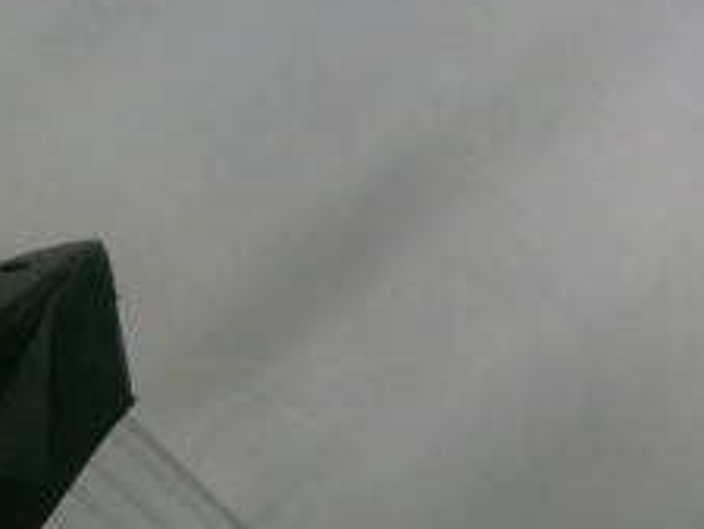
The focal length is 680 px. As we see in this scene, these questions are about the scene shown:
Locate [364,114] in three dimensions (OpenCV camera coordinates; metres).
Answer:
(0.004, -0.039, 0.180)

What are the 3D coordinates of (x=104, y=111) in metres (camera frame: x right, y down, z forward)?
(-0.062, -0.038, 0.181)

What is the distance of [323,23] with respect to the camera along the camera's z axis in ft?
0.58

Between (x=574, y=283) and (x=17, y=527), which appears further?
(x=574, y=283)

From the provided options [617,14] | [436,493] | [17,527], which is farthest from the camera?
[436,493]

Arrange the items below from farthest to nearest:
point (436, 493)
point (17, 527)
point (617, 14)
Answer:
point (436, 493)
point (617, 14)
point (17, 527)

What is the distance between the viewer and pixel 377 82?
0.18m

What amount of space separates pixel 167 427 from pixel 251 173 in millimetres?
75

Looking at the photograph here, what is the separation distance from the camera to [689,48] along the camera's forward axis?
17.6 centimetres

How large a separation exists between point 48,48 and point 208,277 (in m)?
0.07

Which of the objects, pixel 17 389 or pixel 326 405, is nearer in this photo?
pixel 17 389

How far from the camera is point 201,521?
0.646 feet

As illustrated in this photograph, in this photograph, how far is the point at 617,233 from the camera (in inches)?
7.22

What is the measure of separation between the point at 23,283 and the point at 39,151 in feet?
0.39

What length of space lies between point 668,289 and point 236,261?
0.12 meters

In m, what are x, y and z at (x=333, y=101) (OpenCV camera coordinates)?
(-0.004, -0.042, 0.179)

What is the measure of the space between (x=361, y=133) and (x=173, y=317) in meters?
0.07

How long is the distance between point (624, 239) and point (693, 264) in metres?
0.02

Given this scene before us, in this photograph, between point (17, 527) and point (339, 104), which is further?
point (339, 104)

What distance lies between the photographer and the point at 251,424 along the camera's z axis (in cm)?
19.3

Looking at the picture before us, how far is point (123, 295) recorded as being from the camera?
188mm

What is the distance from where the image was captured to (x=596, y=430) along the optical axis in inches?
7.59

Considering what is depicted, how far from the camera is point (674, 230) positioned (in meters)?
0.18
